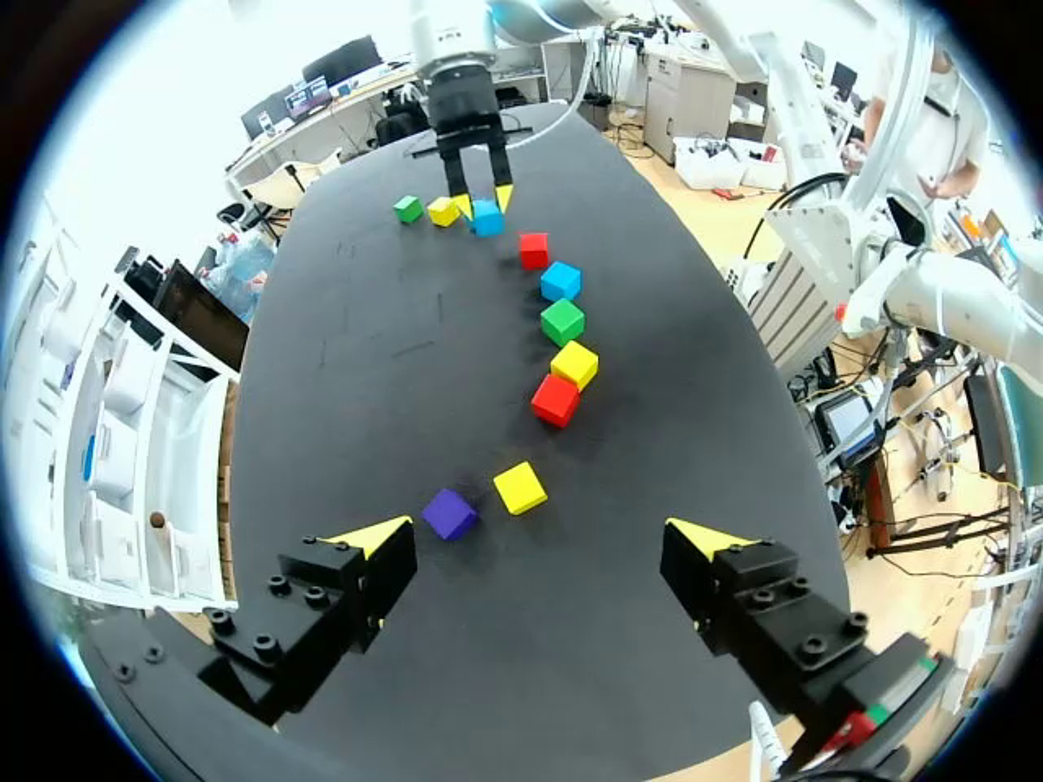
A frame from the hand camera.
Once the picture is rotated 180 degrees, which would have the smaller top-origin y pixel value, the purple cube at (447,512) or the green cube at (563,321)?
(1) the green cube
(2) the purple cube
(2)
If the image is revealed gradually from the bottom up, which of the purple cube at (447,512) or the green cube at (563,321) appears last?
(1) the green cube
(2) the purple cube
(1)
